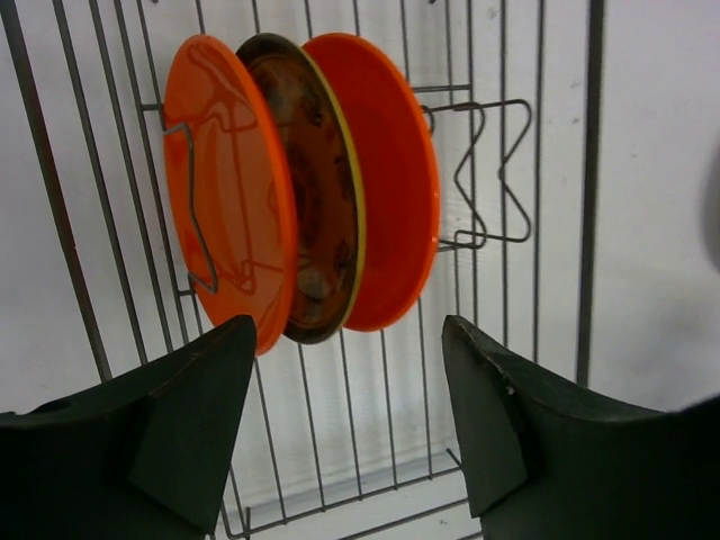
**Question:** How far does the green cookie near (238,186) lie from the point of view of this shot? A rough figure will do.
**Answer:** can't see any green cookie

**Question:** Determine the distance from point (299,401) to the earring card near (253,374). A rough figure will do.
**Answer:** no earring card in this image

**Question:** Locate a rack and estimate the distance from the camera (meters).
**Answer:** (593,169), 0.36 meters

**Question:** From where the camera is, is point (428,311) the more distant one compared to point (69,74)? Return a boolean.
**Answer:** true

